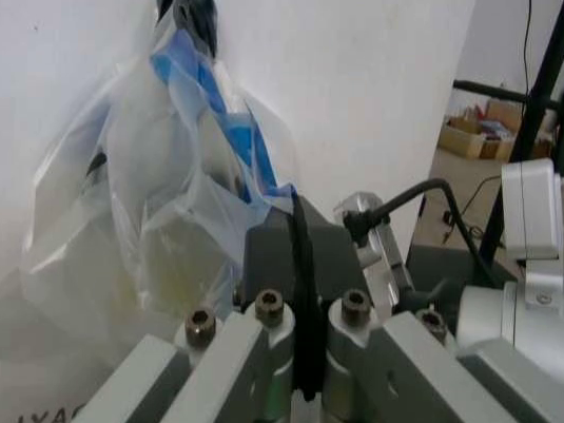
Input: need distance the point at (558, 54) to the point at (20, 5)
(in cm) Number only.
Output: 140
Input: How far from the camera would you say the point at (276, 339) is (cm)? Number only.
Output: 8
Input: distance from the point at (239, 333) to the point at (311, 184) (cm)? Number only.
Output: 45
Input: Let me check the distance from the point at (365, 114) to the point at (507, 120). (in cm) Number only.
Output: 378
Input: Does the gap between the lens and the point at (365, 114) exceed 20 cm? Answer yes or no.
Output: yes
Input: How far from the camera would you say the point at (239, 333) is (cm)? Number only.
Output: 7
